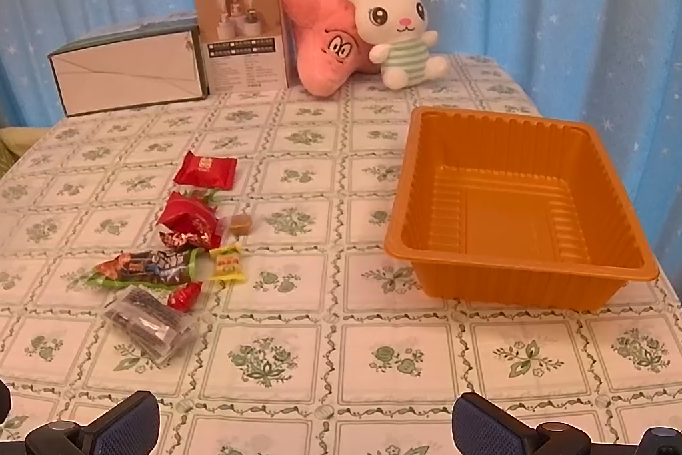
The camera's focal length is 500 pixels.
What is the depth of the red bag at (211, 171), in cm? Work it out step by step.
Real size: about 6.2 cm
Endpoints: (181, 167), (234, 174)
Apparent size = sqrt((234 - 181)^2 + (174 - 167)^2) = 53 px
Depth = focal length * real size / apparent size = 500 * 6.2 / 53 = 58.5 cm
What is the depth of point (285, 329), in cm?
39.5
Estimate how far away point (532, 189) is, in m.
0.51
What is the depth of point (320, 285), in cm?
42.6
